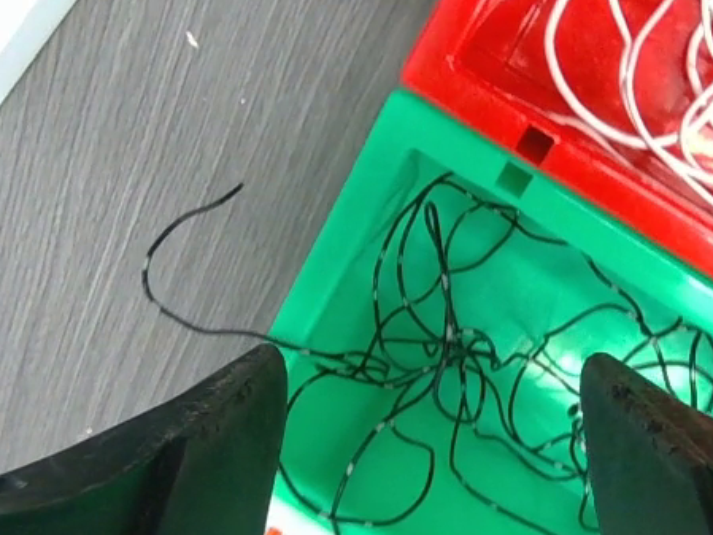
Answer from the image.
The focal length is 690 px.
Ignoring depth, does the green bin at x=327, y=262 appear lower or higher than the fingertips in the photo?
In the photo, the green bin at x=327, y=262 appears higher than the fingertips.
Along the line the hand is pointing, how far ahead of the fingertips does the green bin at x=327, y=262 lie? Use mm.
Around 32 mm to go.
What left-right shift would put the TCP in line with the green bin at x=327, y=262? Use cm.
Around 2.6 cm to the left.
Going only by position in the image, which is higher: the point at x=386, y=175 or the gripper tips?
In the image, the point at x=386, y=175 appears higher than the gripper tips.
